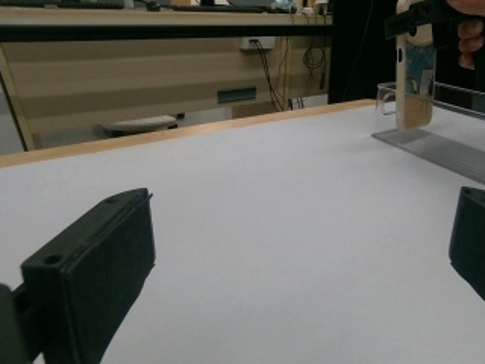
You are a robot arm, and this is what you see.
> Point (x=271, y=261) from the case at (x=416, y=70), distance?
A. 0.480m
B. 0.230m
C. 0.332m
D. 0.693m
C.
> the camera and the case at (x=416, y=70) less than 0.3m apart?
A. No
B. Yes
A.
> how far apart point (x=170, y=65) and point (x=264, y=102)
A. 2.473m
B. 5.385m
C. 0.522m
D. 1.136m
C.
